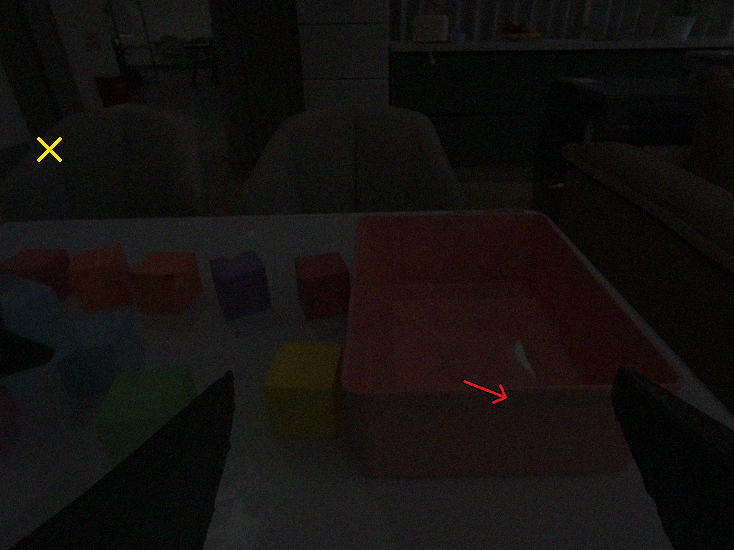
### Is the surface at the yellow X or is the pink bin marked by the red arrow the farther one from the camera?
the surface at the yellow X

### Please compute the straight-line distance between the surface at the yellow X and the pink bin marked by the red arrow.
around 1166 millimeters

